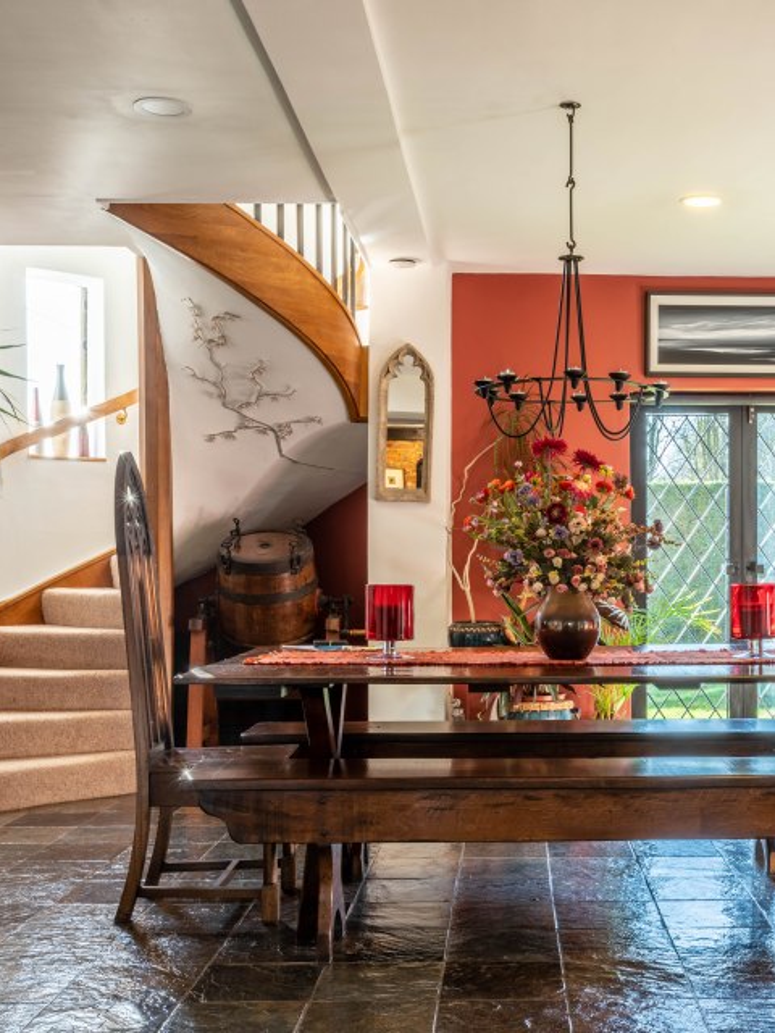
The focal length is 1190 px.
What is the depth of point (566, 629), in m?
3.352
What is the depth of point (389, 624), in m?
3.334
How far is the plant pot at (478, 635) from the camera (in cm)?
459.0
